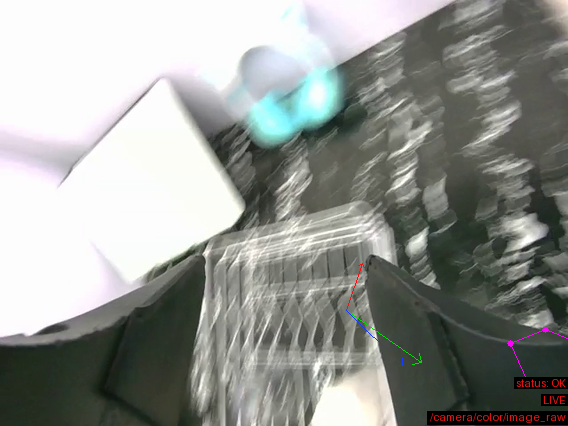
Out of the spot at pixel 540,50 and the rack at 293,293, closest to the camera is the spot at pixel 540,50.
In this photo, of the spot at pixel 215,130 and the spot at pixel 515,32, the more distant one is the spot at pixel 215,130.
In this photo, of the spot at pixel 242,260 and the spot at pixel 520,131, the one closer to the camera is the spot at pixel 520,131.
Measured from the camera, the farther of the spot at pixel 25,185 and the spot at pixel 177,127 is the spot at pixel 25,185.
